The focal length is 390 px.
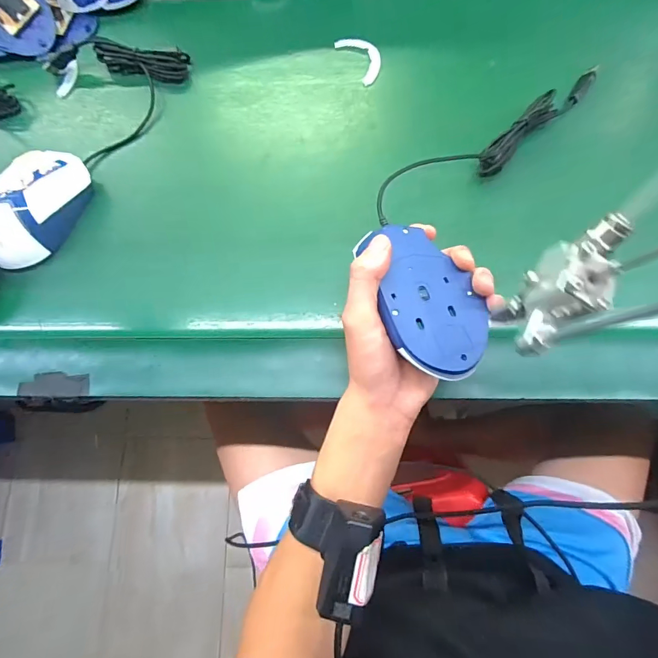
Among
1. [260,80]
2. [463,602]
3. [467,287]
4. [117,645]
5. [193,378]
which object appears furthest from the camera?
[117,645]

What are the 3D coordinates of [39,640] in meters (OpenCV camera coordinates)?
(-0.759, 0.815, 1.027)

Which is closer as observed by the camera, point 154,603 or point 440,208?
point 440,208

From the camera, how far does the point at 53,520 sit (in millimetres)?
1048

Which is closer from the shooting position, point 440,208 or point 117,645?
point 440,208

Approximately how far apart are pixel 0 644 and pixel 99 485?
502 mm

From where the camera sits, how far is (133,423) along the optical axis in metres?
1.102

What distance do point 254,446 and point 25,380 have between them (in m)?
0.287

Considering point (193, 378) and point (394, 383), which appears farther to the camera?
point (193, 378)

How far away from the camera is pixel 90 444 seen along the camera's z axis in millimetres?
1121

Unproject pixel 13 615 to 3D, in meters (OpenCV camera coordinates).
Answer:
(-0.842, 0.766, 1.048)

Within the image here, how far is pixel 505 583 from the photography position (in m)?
0.392

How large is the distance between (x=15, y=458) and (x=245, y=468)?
996 millimetres

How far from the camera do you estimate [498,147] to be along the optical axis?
0.364m

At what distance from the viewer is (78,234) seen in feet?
1.292

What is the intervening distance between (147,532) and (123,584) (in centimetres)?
13.9

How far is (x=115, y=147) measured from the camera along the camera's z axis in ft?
1.370

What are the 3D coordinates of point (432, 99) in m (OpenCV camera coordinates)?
(0.112, -0.249, 0.427)

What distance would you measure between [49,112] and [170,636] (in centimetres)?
120.4

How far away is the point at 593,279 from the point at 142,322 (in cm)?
37.9

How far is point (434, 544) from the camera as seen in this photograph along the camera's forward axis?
17.44 inches

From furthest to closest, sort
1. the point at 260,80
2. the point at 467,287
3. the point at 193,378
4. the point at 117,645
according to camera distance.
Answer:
the point at 117,645 → the point at 260,80 → the point at 193,378 → the point at 467,287

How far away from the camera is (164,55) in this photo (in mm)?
423
